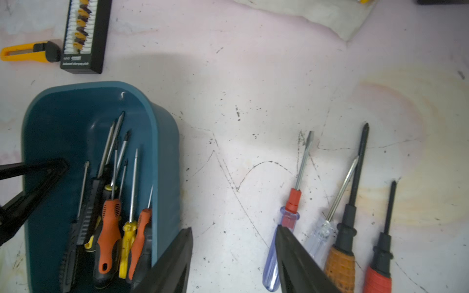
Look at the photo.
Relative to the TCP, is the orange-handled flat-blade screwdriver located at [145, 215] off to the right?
no
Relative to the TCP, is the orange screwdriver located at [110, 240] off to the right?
no
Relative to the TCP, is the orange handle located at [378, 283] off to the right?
yes
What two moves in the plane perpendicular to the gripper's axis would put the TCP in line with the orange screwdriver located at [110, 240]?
left by 14.6 centimeters / down by 9.5 centimeters
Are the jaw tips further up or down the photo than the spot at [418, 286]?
up
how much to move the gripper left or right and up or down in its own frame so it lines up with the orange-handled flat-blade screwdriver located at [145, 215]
left by 10.6 centimeters / down by 7.3 centimeters
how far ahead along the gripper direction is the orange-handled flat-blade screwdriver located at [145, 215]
~7.9 centimeters
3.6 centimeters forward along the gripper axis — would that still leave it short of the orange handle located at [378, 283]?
no
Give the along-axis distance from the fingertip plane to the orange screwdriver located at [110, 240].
~6.3 centimeters
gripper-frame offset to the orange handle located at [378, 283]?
right by 13.3 centimeters / down by 8.5 centimeters / forward by 1.9 centimeters
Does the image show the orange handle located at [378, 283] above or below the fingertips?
below
